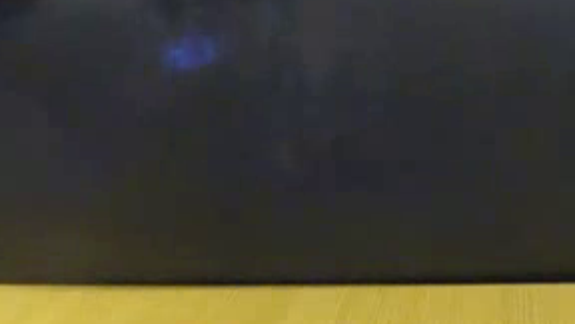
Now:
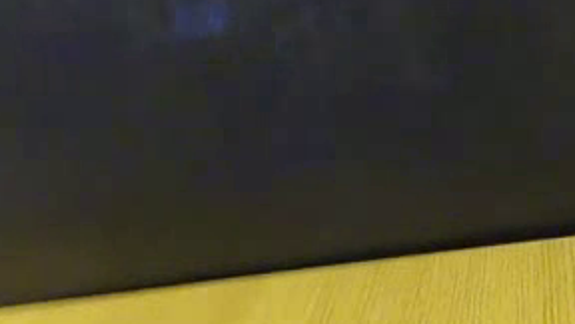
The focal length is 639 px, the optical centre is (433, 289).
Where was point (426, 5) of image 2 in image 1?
[457, 115]
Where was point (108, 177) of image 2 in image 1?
[195, 194]
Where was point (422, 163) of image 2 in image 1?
[431, 220]
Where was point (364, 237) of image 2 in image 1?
[378, 267]
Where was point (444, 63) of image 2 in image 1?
[460, 155]
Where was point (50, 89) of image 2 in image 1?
[167, 120]
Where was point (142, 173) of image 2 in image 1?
[224, 196]
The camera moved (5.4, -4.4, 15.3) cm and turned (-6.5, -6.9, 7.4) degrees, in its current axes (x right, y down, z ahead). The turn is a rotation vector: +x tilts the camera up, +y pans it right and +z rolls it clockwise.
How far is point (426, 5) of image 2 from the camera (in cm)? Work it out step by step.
In image 1: (457, 115)
Lens distortion: too large to triangulate
Estimated depth ≈ 29.4 cm
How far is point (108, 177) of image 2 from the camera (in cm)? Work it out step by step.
In image 1: (195, 194)
Lens distortion: too large to triangulate
Estimated depth ≈ 36.5 cm
